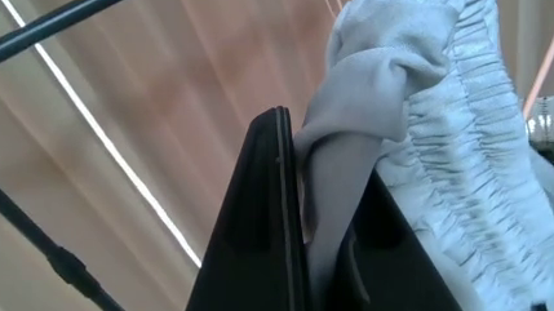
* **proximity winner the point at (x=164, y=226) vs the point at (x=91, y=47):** the point at (x=91, y=47)
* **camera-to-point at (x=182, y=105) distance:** 874 mm
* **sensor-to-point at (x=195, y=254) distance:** 1070 mm
